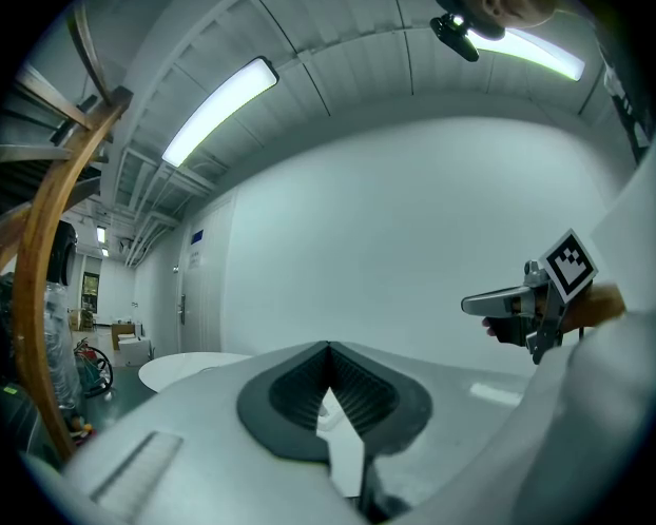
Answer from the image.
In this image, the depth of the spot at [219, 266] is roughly 112 centimetres.
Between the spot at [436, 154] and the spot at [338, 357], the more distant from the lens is the spot at [436, 154].
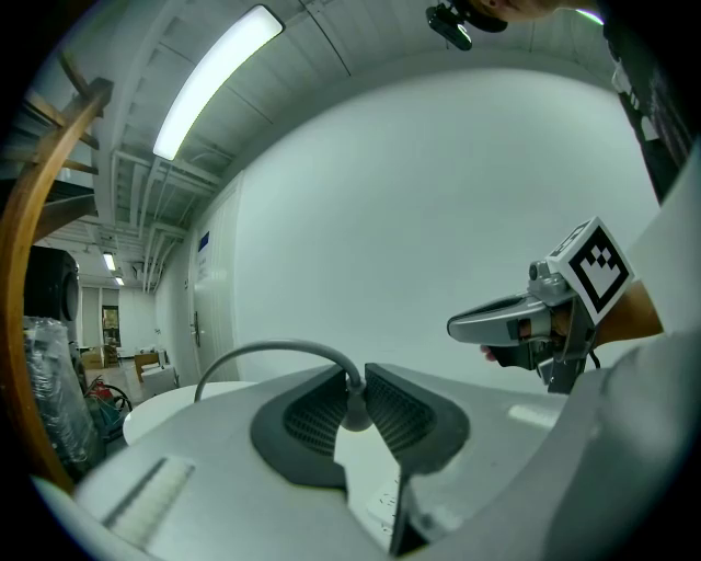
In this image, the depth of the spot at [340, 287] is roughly 55 centimetres.
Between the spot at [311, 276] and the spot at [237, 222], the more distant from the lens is the spot at [237, 222].
